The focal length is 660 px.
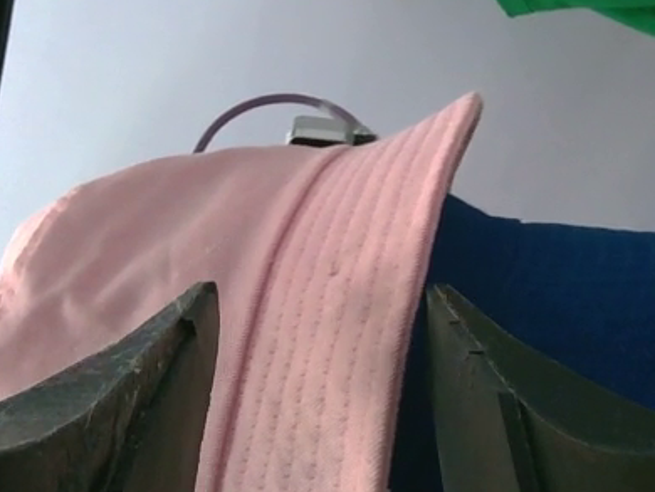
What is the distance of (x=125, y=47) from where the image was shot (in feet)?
2.84

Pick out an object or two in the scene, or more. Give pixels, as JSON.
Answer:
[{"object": "pink brim", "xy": [306, 294]}, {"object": "navy hat", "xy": [556, 294]}]

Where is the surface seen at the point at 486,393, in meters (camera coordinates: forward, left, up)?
(0.093, -0.022, -0.021)

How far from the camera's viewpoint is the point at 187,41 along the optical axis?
0.84 metres

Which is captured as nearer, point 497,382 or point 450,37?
point 497,382

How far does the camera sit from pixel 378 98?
32.42 inches

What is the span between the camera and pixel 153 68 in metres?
0.87

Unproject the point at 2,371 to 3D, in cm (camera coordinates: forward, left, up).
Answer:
(19.1, 9.3, -3.6)

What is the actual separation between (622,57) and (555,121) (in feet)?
0.34

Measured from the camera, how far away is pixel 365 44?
2.620ft

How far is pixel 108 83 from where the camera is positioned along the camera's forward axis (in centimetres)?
89.2

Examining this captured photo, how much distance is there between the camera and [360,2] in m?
0.78

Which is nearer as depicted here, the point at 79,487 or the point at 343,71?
the point at 79,487

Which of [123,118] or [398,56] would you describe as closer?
[398,56]

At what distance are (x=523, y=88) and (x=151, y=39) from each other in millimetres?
481

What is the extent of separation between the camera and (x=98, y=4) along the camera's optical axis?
0.85 metres

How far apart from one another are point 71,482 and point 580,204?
2.743ft

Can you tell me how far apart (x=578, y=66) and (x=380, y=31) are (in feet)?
0.79
